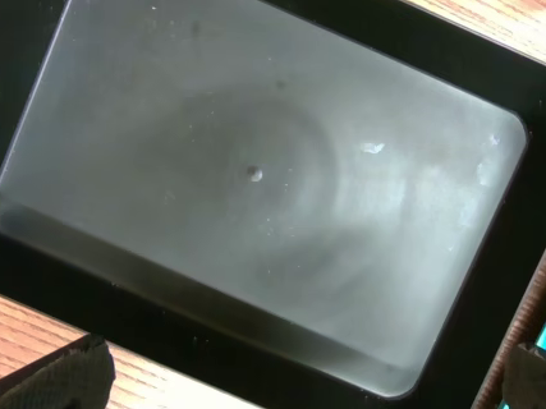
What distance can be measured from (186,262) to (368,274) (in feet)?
0.325

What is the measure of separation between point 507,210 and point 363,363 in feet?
0.366

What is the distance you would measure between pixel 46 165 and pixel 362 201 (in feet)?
0.564

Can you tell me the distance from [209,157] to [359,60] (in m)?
0.095

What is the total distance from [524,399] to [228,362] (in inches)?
5.86

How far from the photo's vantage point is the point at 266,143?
8.77 inches

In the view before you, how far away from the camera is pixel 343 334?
0.222 meters

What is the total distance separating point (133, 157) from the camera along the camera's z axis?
23.1 cm

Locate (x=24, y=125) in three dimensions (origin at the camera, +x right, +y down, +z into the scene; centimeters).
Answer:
(-13.4, -4.2, 23.7)

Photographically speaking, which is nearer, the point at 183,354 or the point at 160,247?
the point at 183,354

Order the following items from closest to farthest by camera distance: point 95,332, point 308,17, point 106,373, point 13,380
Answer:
point 13,380
point 106,373
point 95,332
point 308,17

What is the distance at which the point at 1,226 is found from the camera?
240mm

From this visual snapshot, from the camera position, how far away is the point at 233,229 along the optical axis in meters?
0.226

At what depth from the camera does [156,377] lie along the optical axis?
0.236 meters

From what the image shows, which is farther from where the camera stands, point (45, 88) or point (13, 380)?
point (45, 88)

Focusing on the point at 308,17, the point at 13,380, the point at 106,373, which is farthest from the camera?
the point at 308,17

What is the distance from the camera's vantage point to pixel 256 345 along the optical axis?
8.93 inches

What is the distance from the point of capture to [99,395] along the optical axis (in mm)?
93

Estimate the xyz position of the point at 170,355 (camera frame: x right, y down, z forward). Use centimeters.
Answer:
(-4.7, 7.0, 19.4)

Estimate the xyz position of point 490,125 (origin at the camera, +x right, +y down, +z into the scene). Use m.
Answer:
(0.114, -0.041, 0.209)

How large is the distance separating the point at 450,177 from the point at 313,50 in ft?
0.322

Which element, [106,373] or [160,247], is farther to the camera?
[160,247]

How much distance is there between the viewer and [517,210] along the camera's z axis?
19.7cm
